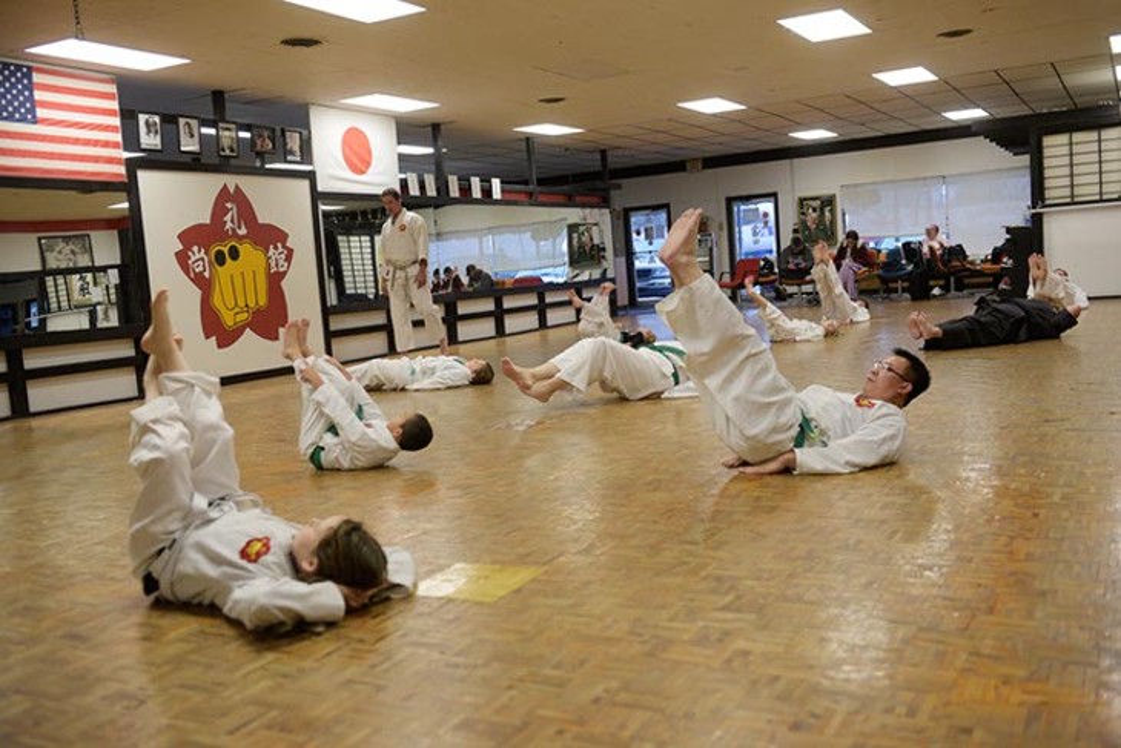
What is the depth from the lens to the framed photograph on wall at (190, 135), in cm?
936.7
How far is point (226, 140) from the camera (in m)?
9.734
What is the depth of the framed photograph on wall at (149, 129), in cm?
893.8
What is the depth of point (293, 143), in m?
10.586
